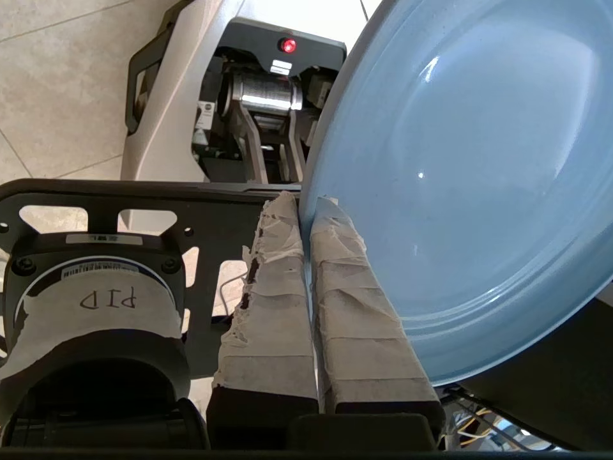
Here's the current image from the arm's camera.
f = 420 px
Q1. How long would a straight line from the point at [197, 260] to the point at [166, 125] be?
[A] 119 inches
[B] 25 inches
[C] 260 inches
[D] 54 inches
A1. B

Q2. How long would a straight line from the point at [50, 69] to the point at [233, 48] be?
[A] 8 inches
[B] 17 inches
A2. B

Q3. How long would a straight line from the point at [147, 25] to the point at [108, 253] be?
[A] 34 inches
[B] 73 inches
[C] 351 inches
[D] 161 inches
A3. A

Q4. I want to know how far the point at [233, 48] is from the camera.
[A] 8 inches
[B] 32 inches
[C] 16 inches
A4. B

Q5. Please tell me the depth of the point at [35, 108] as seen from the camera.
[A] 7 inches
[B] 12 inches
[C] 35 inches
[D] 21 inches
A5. C

